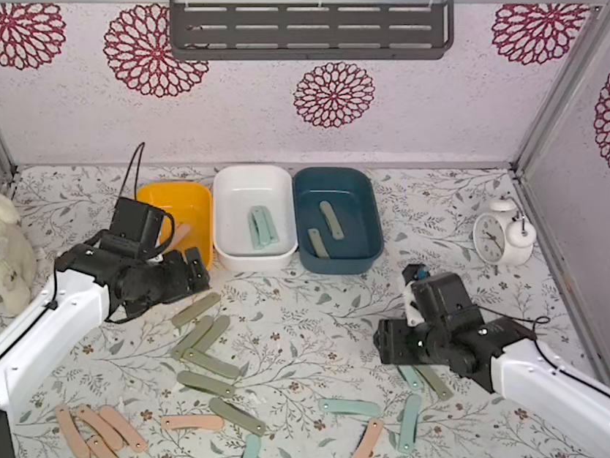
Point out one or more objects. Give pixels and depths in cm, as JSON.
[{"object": "white plastic storage box", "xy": [255, 205], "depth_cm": 115.5}, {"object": "white twin-bell alarm clock", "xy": [503, 240], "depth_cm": 98.5}, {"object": "teal plastic storage box", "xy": [354, 196], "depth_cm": 115.6}]
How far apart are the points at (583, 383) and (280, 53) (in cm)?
67.6
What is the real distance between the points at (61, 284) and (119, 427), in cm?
38.9
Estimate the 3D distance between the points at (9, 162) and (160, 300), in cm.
69.6
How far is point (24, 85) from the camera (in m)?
1.106
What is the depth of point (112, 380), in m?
0.919
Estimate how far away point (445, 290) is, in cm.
68.4
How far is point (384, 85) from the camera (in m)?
1.128
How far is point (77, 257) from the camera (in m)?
0.613
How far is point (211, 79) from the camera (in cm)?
110.4
